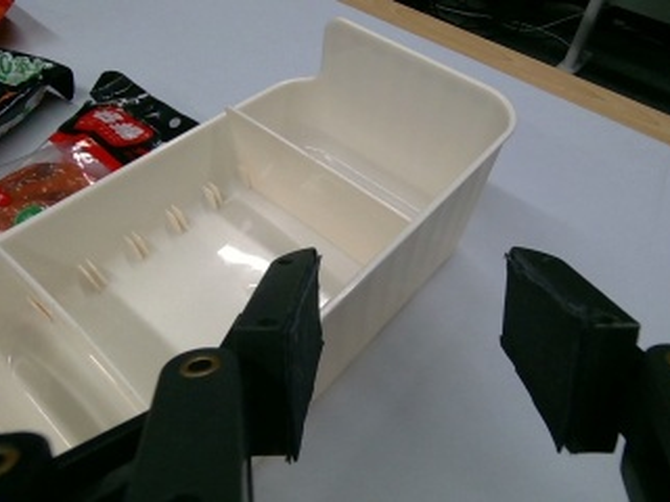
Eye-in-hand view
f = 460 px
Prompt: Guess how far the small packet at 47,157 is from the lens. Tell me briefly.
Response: That's 27.4 centimeters.

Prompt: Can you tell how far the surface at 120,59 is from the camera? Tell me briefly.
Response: 37.6 centimeters.

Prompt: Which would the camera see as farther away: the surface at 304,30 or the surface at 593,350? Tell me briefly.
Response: That would be the surface at 304,30.

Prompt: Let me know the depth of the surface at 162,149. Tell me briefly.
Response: 23.4 centimeters.

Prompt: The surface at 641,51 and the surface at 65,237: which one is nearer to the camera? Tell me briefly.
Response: The closer one is the surface at 65,237.

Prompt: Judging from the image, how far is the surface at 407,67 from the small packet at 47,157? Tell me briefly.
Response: Approximately 21.0 centimeters.

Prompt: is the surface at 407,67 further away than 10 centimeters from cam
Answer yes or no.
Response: yes

